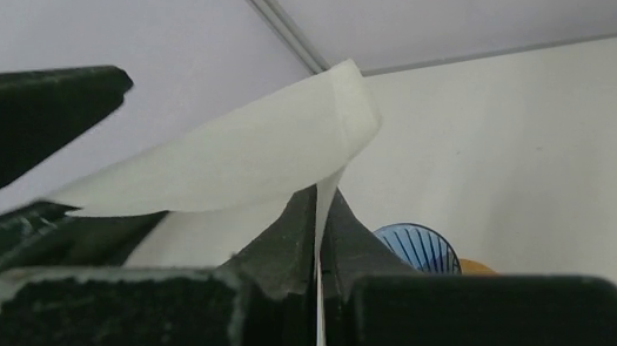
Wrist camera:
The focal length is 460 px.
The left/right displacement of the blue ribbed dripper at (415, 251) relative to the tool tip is 69 mm to the right.
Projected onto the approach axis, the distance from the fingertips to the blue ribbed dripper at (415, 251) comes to 66 mm.
